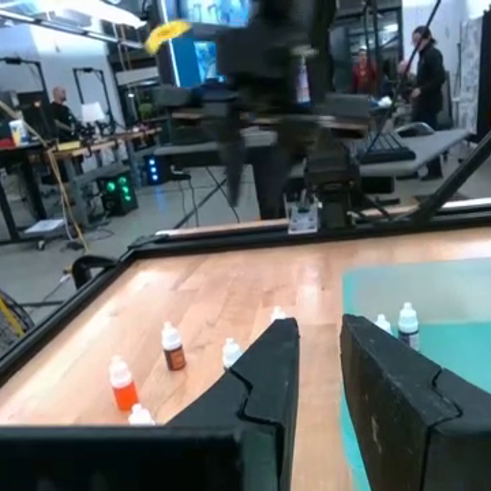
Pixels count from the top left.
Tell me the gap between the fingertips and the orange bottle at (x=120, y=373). I estimate 32.4 centimeters.
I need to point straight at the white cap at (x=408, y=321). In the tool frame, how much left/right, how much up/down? It's 11.2 centimeters right and 14.3 centimeters down in the gripper's frame.
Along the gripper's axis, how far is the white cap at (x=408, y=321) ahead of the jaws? Around 26.2 centimeters forward.
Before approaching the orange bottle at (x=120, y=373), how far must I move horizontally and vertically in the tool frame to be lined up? It's 14.5 centimeters left and 17.7 centimeters down.
